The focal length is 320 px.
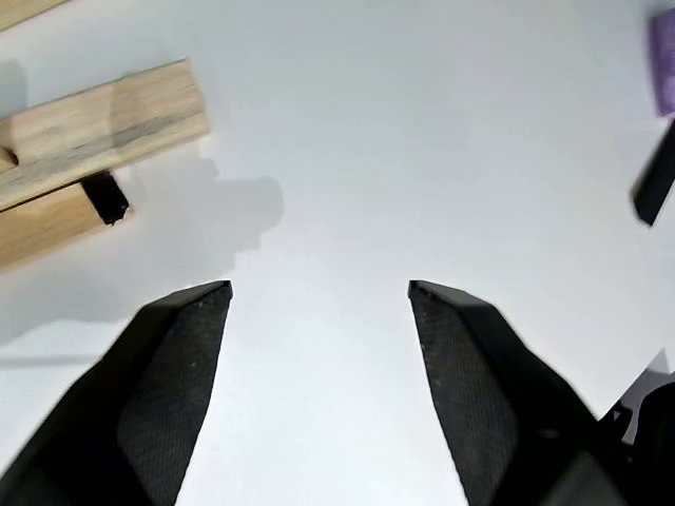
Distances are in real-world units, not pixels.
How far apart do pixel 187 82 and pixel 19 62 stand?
84mm

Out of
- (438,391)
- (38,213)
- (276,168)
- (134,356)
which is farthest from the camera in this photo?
(276,168)

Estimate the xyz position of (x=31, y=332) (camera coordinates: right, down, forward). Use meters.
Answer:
(-0.153, 0.032, 0.164)

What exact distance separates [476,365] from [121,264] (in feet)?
0.611

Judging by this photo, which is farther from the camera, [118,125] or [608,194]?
[608,194]

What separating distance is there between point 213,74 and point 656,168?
0.501 m

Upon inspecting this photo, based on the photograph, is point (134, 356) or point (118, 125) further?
point (118, 125)

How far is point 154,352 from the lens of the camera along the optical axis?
6.3 centimetres

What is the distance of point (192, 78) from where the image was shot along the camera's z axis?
188mm

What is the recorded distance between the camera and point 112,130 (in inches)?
6.74

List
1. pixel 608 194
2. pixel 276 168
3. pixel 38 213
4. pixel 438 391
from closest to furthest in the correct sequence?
pixel 438 391 → pixel 38 213 → pixel 276 168 → pixel 608 194

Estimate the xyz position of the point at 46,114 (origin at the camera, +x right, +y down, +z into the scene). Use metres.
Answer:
(-0.144, -0.080, 0.162)

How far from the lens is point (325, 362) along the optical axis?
22.3 cm

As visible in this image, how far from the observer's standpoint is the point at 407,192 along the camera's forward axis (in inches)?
9.86

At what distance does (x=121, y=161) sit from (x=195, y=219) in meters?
0.047

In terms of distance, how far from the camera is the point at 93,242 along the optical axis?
0.174 metres

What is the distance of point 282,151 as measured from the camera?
213 millimetres

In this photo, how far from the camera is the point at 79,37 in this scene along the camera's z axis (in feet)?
0.563

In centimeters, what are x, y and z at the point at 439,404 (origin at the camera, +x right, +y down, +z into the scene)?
(2.9, 3.5, 8.3)

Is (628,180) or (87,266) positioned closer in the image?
(87,266)

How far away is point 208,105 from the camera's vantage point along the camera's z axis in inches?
7.71

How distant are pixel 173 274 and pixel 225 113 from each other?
104mm

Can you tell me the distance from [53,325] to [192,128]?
0.131 meters
